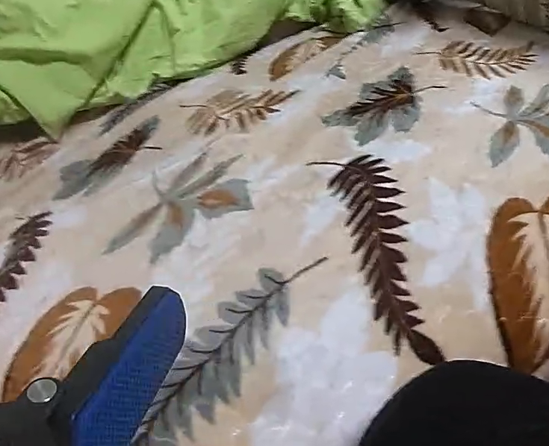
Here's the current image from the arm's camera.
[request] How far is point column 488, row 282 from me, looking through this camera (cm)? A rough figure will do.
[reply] 29 centimetres from the camera.
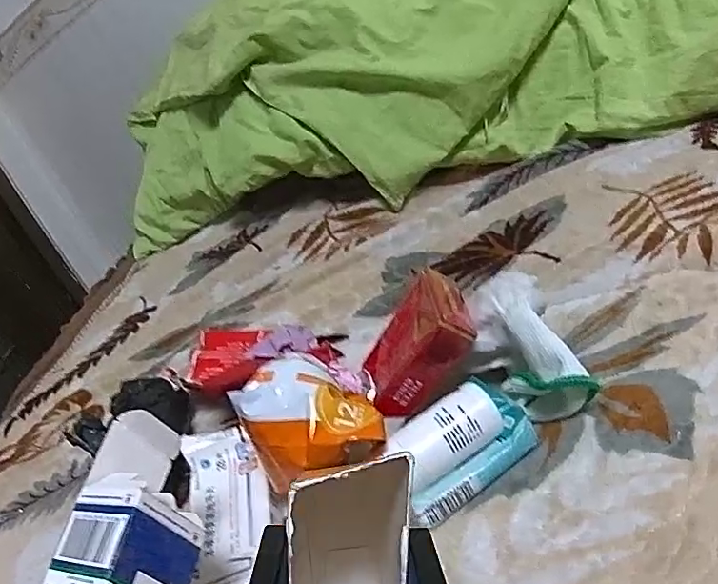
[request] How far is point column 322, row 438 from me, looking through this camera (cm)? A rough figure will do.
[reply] 26 centimetres from the camera.
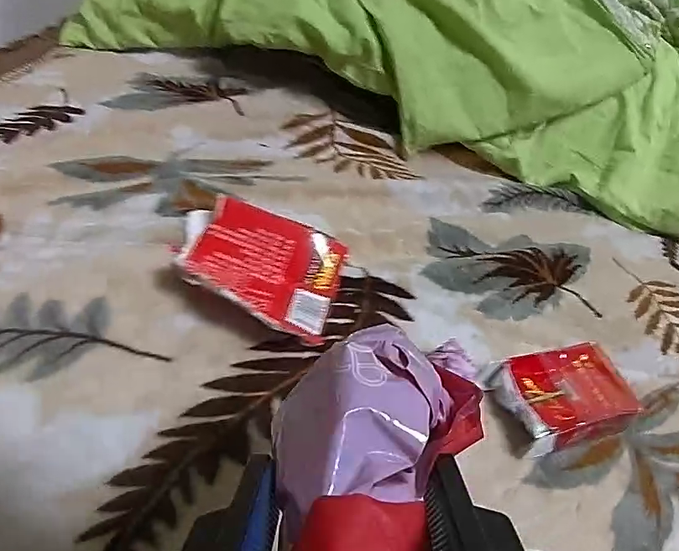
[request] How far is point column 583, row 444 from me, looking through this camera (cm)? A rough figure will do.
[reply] 25 centimetres from the camera.
